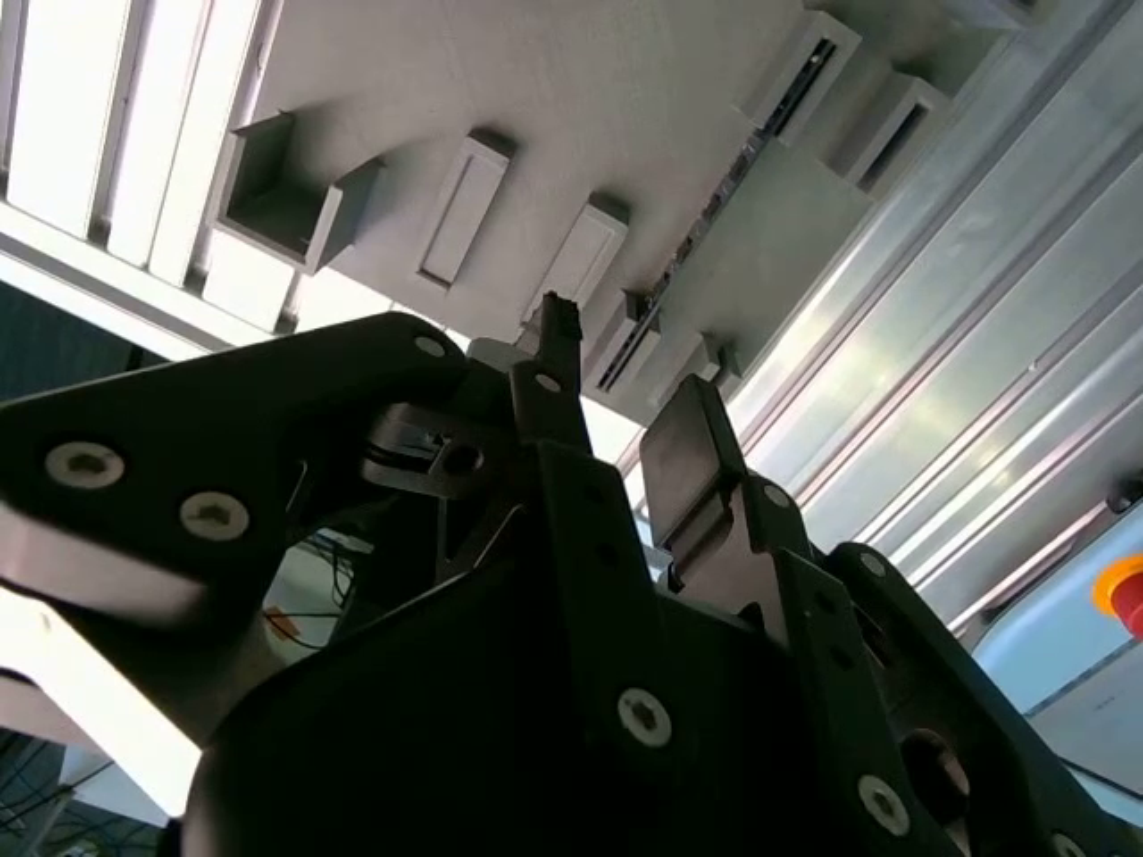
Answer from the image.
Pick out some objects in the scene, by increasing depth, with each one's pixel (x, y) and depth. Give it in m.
gray rectangular block: [811, 29]; 0.205 m
gray rectangular block: [908, 109]; 0.213 m
gray rectangular block: [468, 191]; 0.248 m
gray open box: [306, 227]; 0.251 m
gray rectangular block: [599, 232]; 0.251 m
gray rectangular block: [615, 332]; 0.260 m
gray rectangular block: [699, 354]; 0.275 m
red emergency stop button: [1118, 591]; 0.292 m

